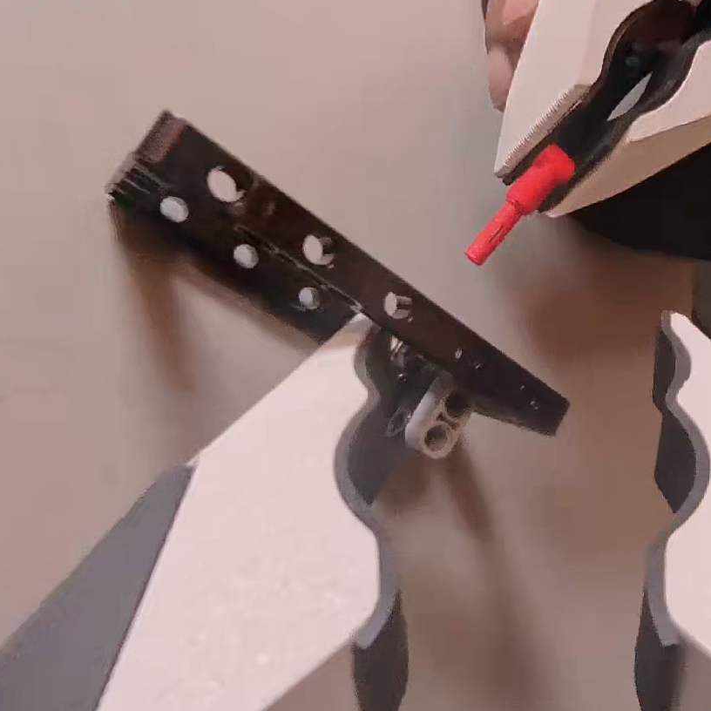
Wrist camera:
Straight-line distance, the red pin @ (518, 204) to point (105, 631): 11.2 cm.
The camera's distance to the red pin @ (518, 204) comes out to 15.0 cm.
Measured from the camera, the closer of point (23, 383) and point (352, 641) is point (352, 641).
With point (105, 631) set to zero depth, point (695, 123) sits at 6.8 cm.
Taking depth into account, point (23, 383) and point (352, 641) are 9.0 cm apart.
